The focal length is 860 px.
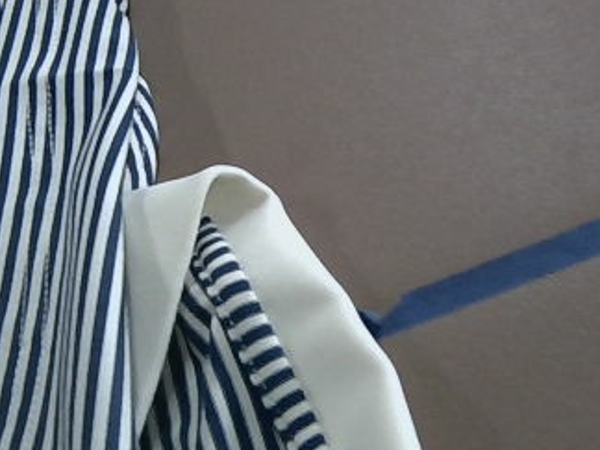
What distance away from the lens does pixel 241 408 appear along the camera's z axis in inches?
7.93

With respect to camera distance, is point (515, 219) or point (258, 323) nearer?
point (258, 323)

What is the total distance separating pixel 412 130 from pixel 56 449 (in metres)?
0.132

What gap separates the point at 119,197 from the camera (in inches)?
9.31

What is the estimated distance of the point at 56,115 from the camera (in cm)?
27.6

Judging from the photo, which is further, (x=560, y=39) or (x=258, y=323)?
(x=560, y=39)

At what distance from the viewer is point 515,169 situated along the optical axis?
239 millimetres

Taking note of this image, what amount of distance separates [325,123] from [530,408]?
0.354 ft

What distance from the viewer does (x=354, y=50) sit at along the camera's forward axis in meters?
0.276

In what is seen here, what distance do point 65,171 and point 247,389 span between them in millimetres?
101

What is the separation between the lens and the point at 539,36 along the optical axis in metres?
0.259

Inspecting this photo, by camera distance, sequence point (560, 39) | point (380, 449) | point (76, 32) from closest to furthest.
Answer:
point (380, 449) < point (560, 39) < point (76, 32)

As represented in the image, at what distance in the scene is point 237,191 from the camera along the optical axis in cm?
22.5

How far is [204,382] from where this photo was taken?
0.209m

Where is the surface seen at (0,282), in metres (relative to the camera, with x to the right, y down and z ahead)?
(-0.087, 0.017, 0.253)

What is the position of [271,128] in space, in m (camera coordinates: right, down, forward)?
(-0.009, -0.030, 0.269)

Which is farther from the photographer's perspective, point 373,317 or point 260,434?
point 373,317

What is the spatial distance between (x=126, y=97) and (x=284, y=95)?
0.049 m

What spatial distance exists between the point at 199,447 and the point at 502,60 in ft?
0.474

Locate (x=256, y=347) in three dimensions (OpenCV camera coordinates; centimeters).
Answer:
(-1.0, 2.9, 20.4)

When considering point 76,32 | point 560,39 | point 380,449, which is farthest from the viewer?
point 76,32

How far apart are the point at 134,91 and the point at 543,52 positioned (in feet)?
0.417

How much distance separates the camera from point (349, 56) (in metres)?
0.276
